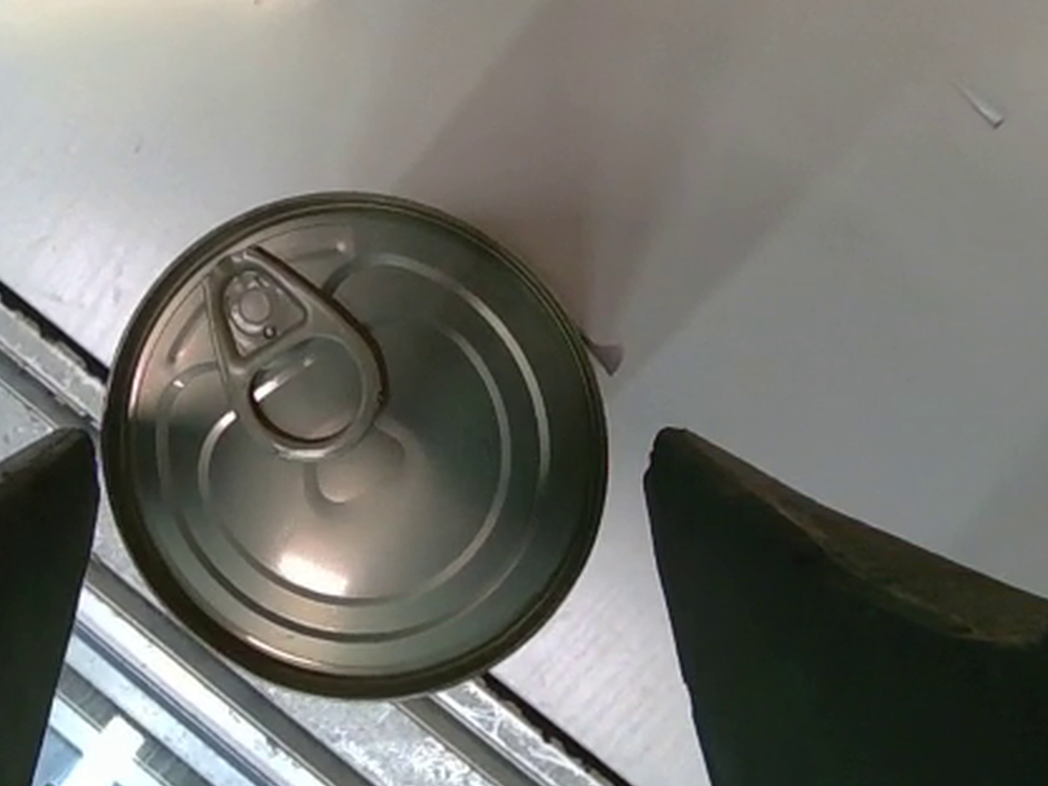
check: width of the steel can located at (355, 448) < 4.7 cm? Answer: No
